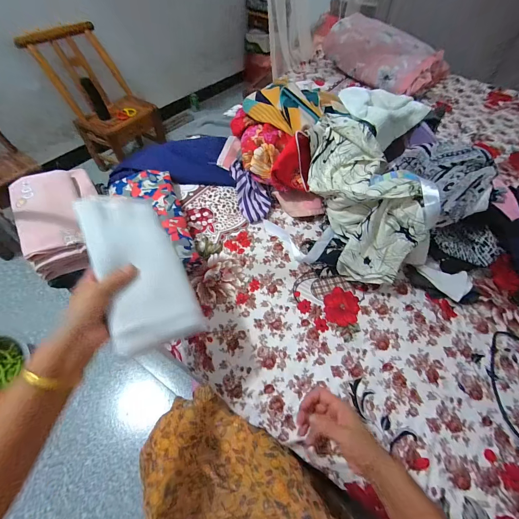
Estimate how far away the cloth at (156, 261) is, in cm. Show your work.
Edges: (120, 196), (161, 345)
True size ≈ 22.3 cm
Size in the image = √((161 - 120)² + (345 - 196)²) = 155 px
Focal length ≈ 260 px
Distance from the camera = focal length × true size / size in the image = 260 × 22.3 / 155 = 37.4 cm
